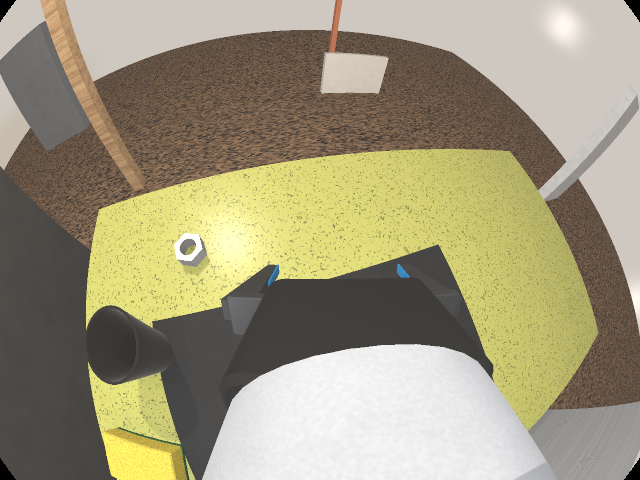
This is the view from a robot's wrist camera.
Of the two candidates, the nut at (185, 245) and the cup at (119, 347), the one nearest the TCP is the nut.
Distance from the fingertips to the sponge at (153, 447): 29 centimeters.
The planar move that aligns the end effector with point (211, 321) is 15 centimeters to the left and 10 centimeters down.
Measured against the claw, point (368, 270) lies right.
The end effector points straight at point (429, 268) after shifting 14 centimeters to the right and 6 centimeters down.
